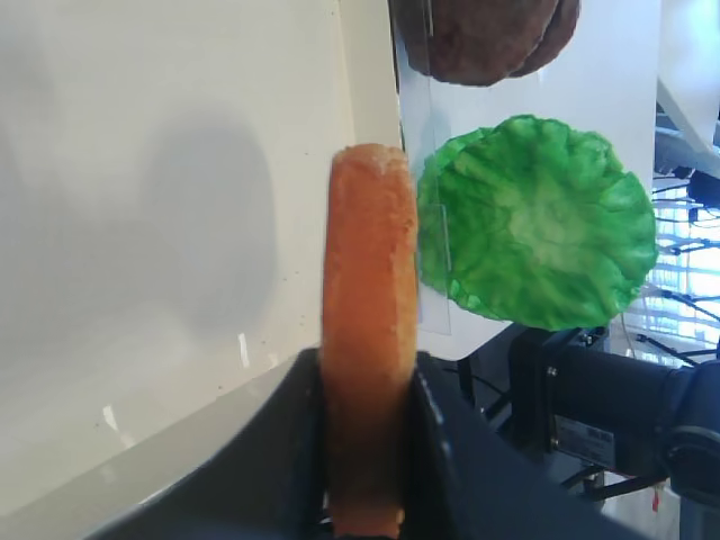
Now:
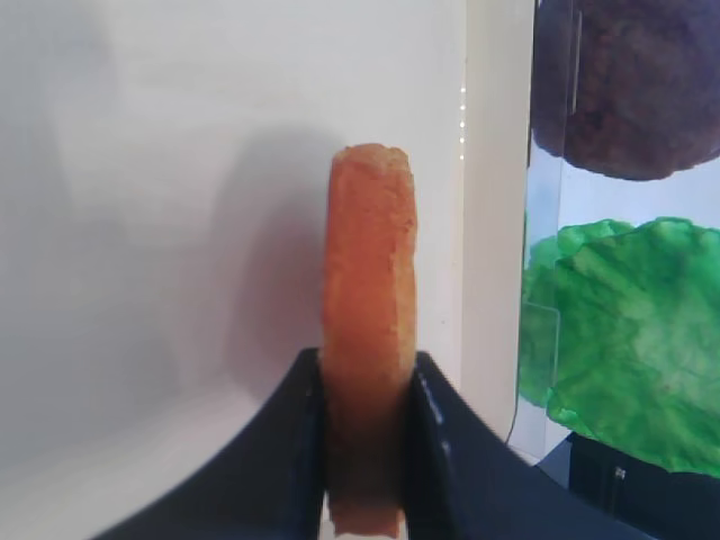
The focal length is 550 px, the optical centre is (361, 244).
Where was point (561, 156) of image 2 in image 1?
[429, 74]
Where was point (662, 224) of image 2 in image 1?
[514, 122]
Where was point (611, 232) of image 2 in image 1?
[481, 136]
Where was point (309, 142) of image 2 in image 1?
[202, 61]
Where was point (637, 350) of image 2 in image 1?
[512, 233]
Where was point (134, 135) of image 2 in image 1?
[57, 51]
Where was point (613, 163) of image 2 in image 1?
[464, 72]
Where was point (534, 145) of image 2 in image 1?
[405, 64]
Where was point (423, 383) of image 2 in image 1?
on the gripper
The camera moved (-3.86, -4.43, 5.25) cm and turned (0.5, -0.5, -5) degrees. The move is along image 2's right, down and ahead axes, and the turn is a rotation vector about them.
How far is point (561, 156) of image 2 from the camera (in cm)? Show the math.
Same point in image 1: (429, 74)
Lens distortion: small
Without the rotation = (429, 74) rotated by (-0.5, 0.5, 5) degrees = (448, 86)
Disparity in x = 448 - 561 = -113 px
Pixels from centre = 448 - 361 = 87 px
Depth = (focal length · move right - pixels from centre · move ahead) / disparity = (550 · (-3.86) - 87 · 5.25) / (-113) = (-2123 - 456.75) / (-113) = -2579.75 / (-113) = 22.8 cm
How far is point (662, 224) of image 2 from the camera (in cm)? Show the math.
Same point in image 1: (514, 122)
Lens distortion: small
Without the rotation = (514, 122) rotated by (-0.5, 0.5, 5) degrees = (529, 141)
Disparity in x = 529 - 662 = -133 px
Pixels from centre = 529 - 361 = 168 px
Depth = (focal length · move right - pixels from centre · move ahead) / disparity = (550 · (-3.86) - 168 · 5.25) / (-133) = (-2123 - 882) / (-133) = -3005 / (-133) = 22.6 cm
